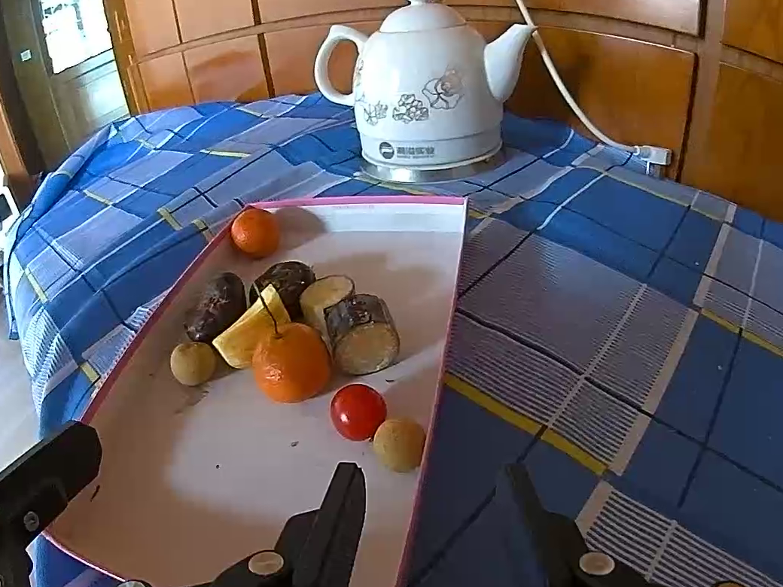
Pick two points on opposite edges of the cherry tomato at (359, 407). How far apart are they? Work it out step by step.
True size ≈ 2.6 cm
Edges: (339, 434), (373, 389)
Size in pixels = sqrt((373 - 339)^2 + (434 - 389)^2) = 56 px
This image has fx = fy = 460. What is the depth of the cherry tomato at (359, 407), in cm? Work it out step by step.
Depth = focal length * true size / size in pixels = 460 * 2.6 / 56 = 21.4 cm
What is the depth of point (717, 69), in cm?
34.2
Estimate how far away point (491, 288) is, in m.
0.30
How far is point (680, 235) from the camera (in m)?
0.35
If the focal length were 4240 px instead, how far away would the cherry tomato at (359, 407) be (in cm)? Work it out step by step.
Depth = focal length * true size / size in pixels = 4240 * 2.6 / 56 = 196.9 cm
